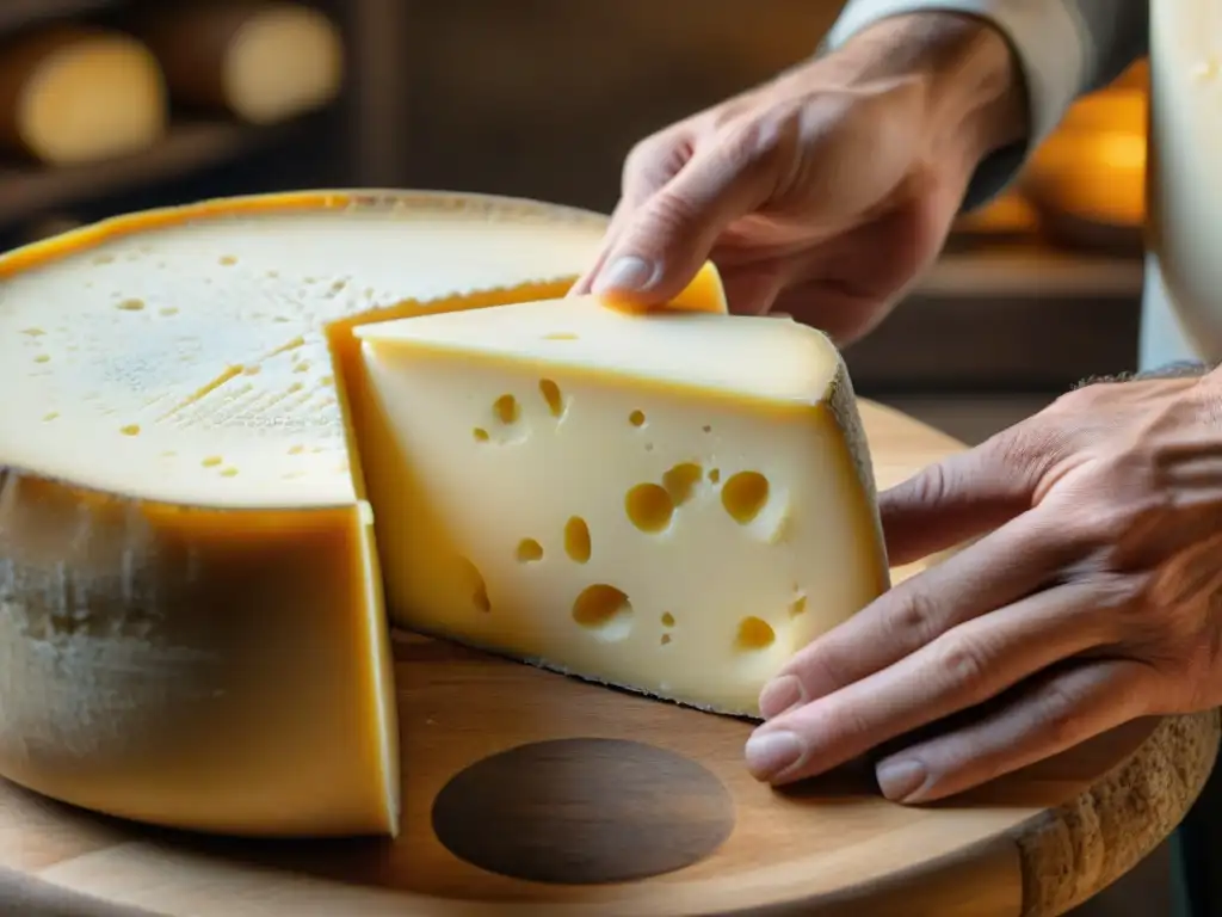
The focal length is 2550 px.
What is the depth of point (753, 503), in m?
0.678
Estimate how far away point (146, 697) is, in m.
0.619
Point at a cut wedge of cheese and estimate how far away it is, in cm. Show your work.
Pixel: (619, 492)
Edges: (359, 437), (880, 547)
Size in the image = sqrt((880 - 359)**2 + (547 - 437)**2) = 532 px
True size ~ 14.5 cm
Depth = focal length * true size / size in the image = 2550 * 14.5 / 532 = 69.5 cm
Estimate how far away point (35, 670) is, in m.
0.630
